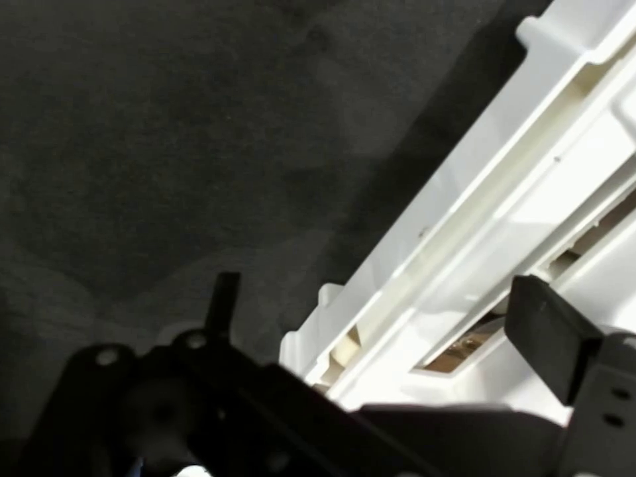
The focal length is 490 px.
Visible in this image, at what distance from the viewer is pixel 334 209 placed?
0.200 meters

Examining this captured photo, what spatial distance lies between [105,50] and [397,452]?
5.83 inches

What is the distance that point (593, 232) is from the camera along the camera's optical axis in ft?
0.506

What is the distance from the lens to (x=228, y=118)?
173mm

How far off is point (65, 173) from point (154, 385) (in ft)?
0.374

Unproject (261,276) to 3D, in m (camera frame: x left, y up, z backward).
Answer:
(0.026, -0.018, -0.223)

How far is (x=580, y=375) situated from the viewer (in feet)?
0.422

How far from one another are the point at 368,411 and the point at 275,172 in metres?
0.114

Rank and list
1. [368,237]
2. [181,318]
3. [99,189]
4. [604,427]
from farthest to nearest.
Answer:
[181,318]
[368,237]
[99,189]
[604,427]

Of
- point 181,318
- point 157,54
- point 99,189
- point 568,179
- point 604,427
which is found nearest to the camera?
point 604,427

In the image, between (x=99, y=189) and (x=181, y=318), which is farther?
(x=181, y=318)

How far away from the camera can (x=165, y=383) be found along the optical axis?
107 mm

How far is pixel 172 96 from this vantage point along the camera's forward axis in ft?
0.544

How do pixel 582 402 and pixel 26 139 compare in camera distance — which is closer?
pixel 582 402

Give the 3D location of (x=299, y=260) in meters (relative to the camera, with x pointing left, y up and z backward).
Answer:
(0.008, -0.010, -0.218)

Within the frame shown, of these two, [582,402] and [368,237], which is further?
[368,237]

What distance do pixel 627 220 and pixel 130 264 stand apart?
0.188m

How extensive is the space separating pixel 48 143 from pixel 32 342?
0.125 m

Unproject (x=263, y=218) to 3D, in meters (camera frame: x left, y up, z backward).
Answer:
(0.023, 0.008, -0.202)

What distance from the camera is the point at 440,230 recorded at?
153mm

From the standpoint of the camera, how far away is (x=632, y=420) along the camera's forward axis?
0.087m

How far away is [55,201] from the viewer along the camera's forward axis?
0.626 feet

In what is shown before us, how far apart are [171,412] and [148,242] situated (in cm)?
11.1
